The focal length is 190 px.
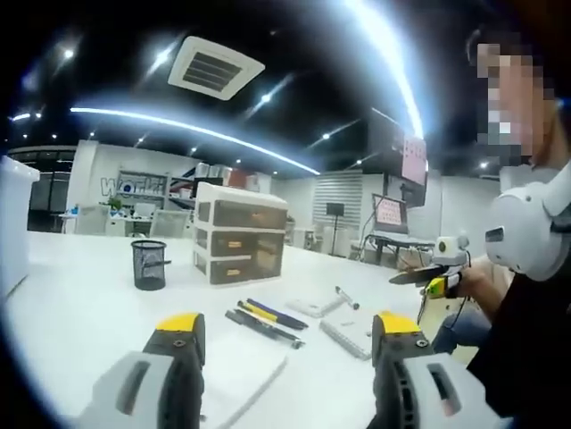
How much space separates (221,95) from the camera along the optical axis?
1.895 meters

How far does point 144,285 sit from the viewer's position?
30.1 cm

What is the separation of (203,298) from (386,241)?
893 mm

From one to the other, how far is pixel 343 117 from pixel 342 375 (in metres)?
3.443

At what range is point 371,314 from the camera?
0.342 meters

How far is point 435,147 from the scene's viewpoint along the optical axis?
2.830 meters

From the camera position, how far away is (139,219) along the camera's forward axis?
202.4 cm

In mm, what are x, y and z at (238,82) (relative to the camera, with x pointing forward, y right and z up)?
(1658, -591, 1682)

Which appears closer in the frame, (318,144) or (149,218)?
(149,218)

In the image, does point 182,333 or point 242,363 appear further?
point 242,363

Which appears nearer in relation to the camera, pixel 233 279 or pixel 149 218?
pixel 233 279

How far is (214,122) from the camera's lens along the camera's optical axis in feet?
10.444

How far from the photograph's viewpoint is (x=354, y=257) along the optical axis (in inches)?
101.98

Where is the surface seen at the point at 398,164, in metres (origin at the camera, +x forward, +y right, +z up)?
(0.927, 0.639, 0.371)

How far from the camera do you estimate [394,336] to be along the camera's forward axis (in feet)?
0.200

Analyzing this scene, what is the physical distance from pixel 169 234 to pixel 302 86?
102.37 inches

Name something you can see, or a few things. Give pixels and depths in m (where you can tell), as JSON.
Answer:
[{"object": "notebook", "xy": [350, 338], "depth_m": 0.237}, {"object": "marker", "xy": [345, 297], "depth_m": 0.418}, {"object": "black mesh cup", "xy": [149, 264]}, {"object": "white booklet", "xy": [239, 369], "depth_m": 0.155}]

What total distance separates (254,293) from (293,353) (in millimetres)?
216
